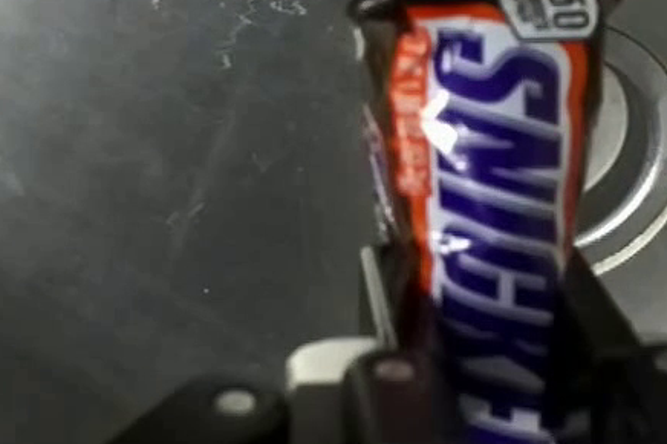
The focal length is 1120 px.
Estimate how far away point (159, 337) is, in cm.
46.8
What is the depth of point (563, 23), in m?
0.135
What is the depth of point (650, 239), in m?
0.445
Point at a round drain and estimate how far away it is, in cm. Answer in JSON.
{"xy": [644, 135], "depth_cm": 43.2}
